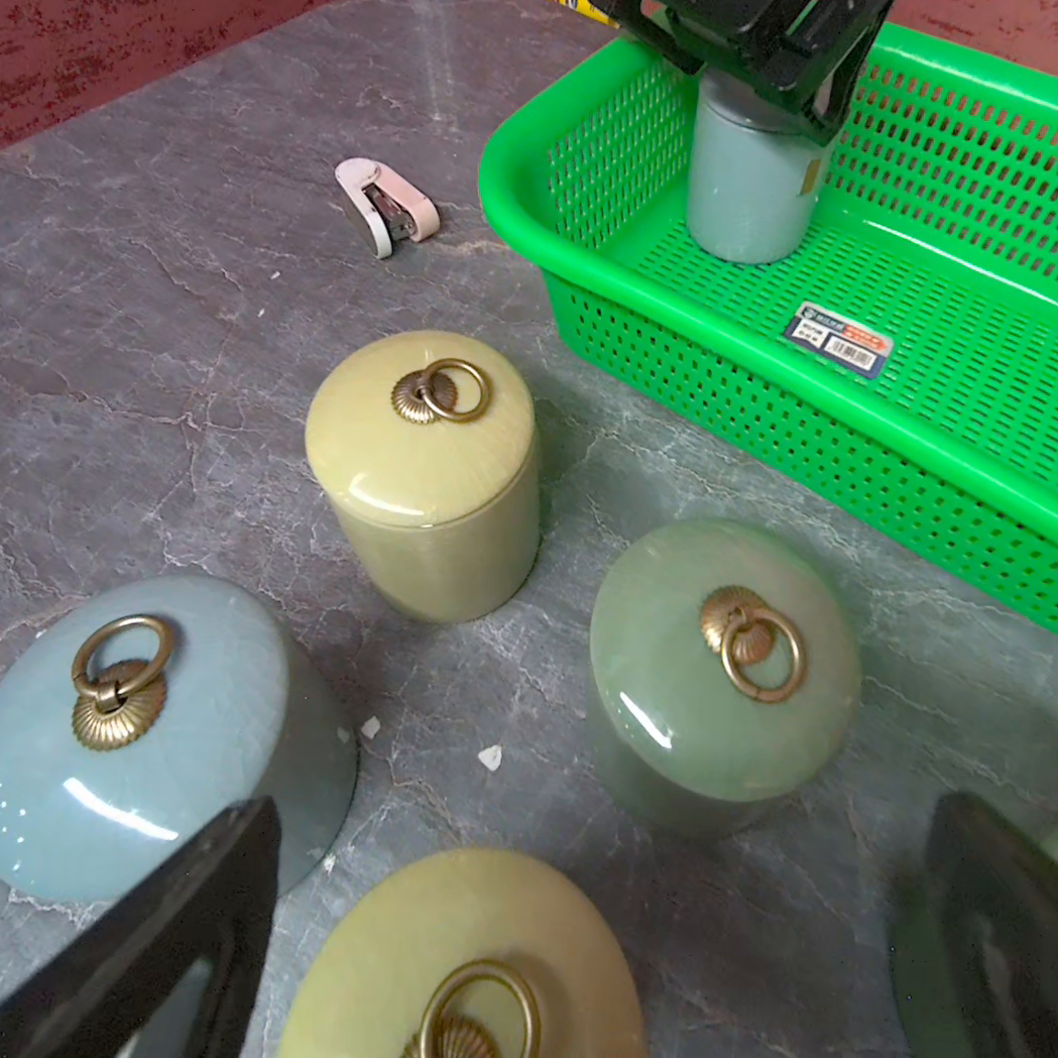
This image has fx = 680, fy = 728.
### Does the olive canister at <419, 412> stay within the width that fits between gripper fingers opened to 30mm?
No.

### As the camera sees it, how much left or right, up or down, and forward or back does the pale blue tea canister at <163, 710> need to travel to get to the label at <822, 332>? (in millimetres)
right: 242, then up: 126, then forward: 210

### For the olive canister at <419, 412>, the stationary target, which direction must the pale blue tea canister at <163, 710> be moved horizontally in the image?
right

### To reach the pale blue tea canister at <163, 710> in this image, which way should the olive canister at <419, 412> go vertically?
down

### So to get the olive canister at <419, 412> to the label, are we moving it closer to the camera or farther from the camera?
farther

